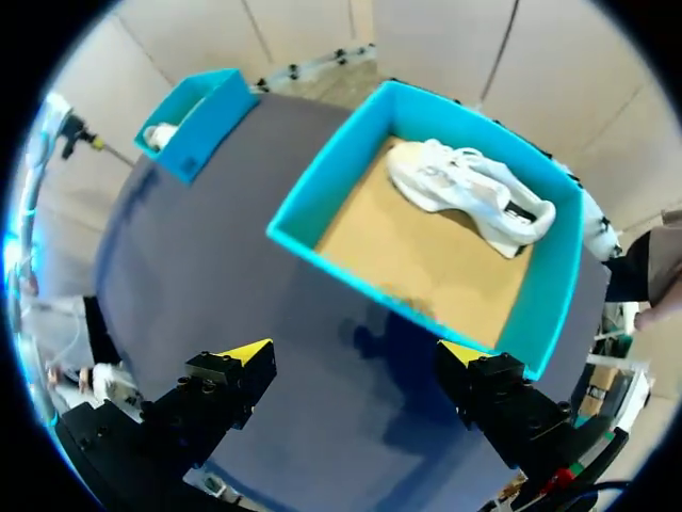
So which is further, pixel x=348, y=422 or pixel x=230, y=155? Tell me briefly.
The more distant is pixel x=230, y=155.
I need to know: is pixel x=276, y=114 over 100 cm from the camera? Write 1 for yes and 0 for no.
0
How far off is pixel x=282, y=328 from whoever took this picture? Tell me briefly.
About 35.5 cm from the camera.
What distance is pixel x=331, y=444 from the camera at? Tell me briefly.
About 30.7 cm.
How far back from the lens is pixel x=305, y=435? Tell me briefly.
Depth: 31.4 cm.
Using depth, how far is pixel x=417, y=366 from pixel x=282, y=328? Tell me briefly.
The distance is about 23.1 cm.
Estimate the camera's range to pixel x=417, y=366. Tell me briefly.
It's about 32.4 cm away.
